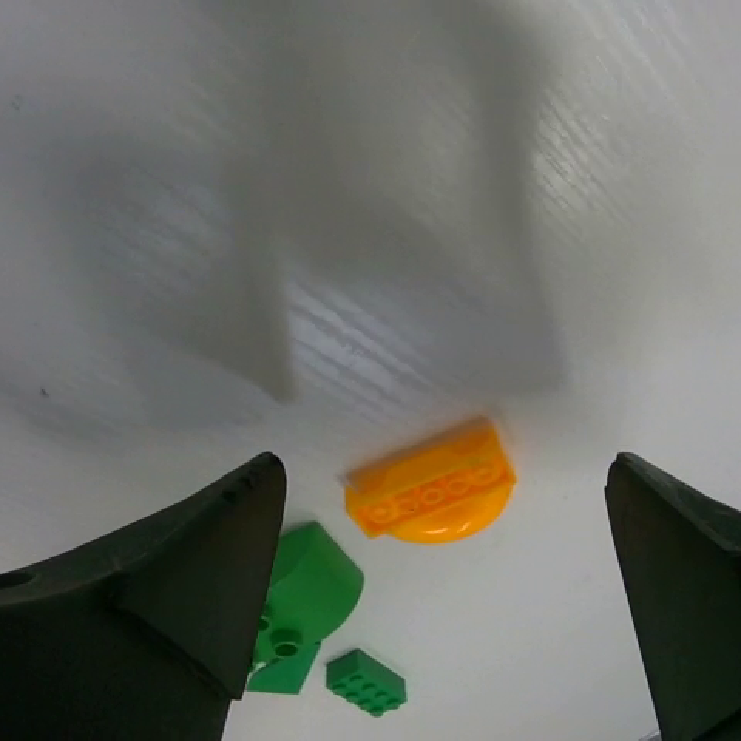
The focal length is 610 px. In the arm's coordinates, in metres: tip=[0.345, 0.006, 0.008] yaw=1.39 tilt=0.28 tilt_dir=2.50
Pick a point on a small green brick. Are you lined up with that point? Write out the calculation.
Small green brick: pixel (365, 680)
Spot straight below the gripper: (433, 411)
Error right in the picture ≈ -0.030 m
Error up in the picture ≈ -0.119 m
Picture right, in the arm's axes = (cos(yaw), sin(yaw)) = (cos(1.39), sin(1.39)) = (0.180, 0.984)
Picture up, in the arm's axes = (-sin(yaw), cos(yaw)) = (-0.984, 0.180)
Move = error right × picture right + error up × picture up = -0.030 × (0.180, 0.984) + (-0.119) × (-0.984, 0.180) = (0.112, -0.051) m
Target = tip + move = (0.345, 0.006) + (0.112, -0.051) = (0.457, -0.045) m
Length of the move = √(0.112² + (-0.051)²) = 0.123 m
Lined up (within 0.02 m)? 0.123 ≥ 0.02, so no
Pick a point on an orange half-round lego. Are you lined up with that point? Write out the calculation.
Orange half-round lego: pixel (433, 488)
Spot straight below the gripper: (433, 411)
Error right in the picture ≈ -0.001 m
Error up in the picture ≈ -0.021 m
Picture right, in the arm's axes = (cos(yaw), sin(yaw)) = (cos(1.39), sin(1.39)) = (0.180, 0.984)
Picture up, in the arm's axes = (-sin(yaw), cos(yaw)) = (-0.984, 0.180)
Move = error right × picture right + error up × picture up = -0.001 × (0.180, 0.984) + (-0.021) × (-0.984, 0.180) = (0.020, -0.005) m
Target = tip + move = (0.345, 0.006) + (0.020, -0.005) = (0.365, 0.001) m
Length of the move = √(0.020² + (-0.005)²) = 0.021 m
Lined up (within 0.02 m)? 0.021 ≥ 0.02, so no
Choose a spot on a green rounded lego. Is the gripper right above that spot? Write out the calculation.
Green rounded lego: pixel (307, 593)
Spot straight below the gripper: (433, 411)
Error right in the picture ≈ -0.041 m
Error up in the picture ≈ -0.054 m
Picture right, in the arm's axes = (cos(yaw), sin(yaw)) = (cos(1.39), sin(1.39)) = (0.180, 0.984)
Picture up, in the arm's axes = (-sin(yaw), cos(yaw)) = (-0.984, 0.180)
Move = error right × picture right + error up × picture up = -0.041 × (0.180, 0.984) + (-0.054) × (-0.984, 0.180) = (0.046, -0.050) m
Target = tip + move = (0.345, 0.006) + (0.046, -0.050) = (0.391, -0.044) m
Length of the move = √(0.046² + (-0.050)²) = 0.068 m
Lined up (within 0.02 m)? 0.068 ≥ 0.02, so no
